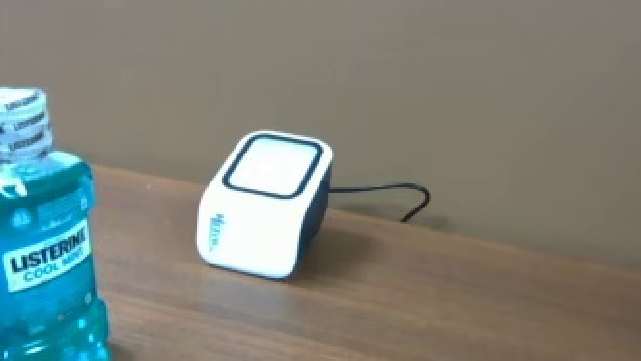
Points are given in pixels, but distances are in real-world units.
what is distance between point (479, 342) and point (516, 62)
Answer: 10.8 in
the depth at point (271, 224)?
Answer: 19.8 in
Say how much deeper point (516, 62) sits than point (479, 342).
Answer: 5.2 in
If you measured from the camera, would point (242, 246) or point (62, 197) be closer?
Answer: point (62, 197)
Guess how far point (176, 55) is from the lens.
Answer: 27.2 in
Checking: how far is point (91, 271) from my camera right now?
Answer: 15.6 in
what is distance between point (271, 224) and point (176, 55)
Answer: 10.9 in
